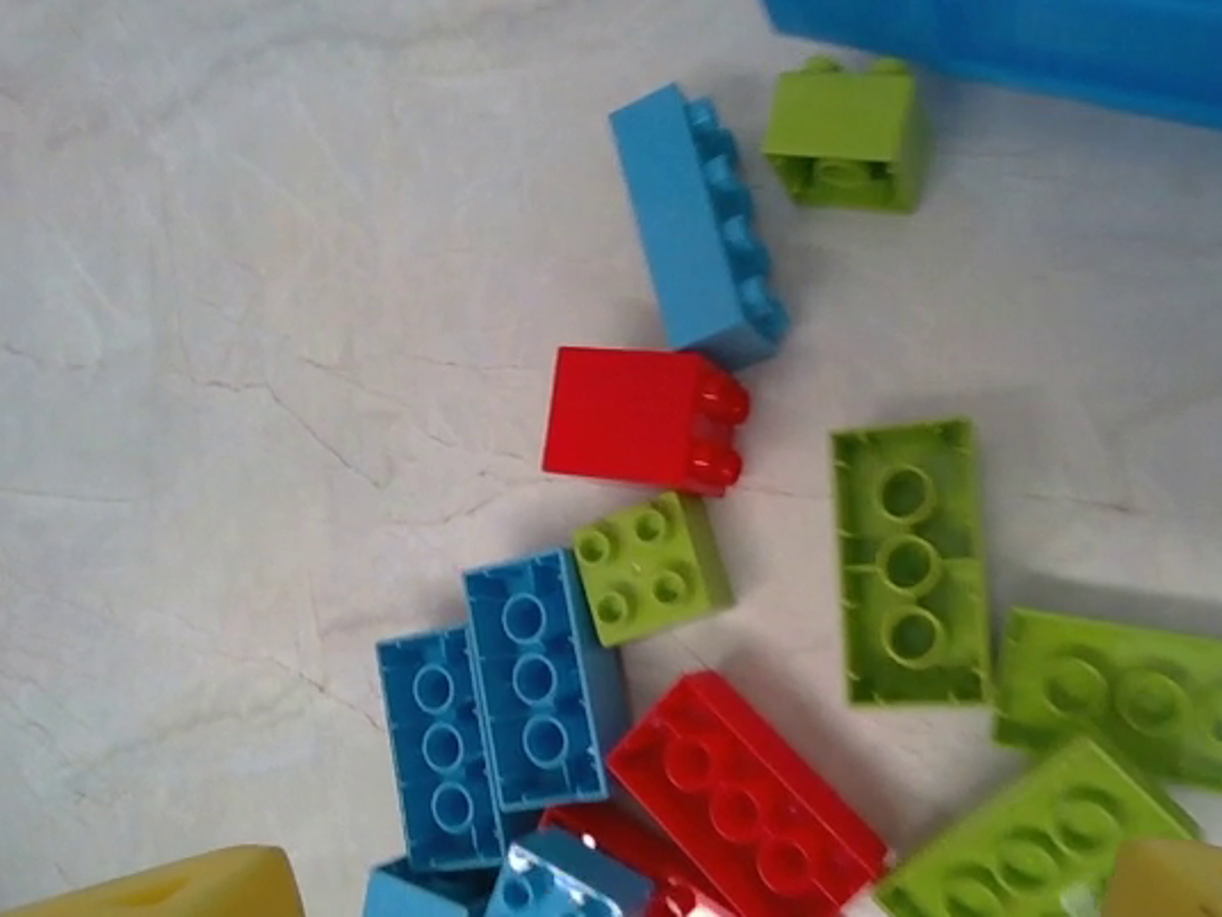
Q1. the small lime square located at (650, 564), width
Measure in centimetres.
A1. About 3.6 cm.

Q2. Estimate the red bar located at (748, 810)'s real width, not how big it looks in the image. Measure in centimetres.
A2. The red bar located at (748, 810): about 3.5 cm.

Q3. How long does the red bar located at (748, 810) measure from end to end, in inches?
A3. close to 2.5 in

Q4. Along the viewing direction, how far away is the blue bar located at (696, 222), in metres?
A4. I'd estimate 0.210 m.

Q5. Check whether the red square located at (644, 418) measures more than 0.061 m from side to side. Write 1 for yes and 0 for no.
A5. 0

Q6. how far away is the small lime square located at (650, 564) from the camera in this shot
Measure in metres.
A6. It's 0.224 m away.

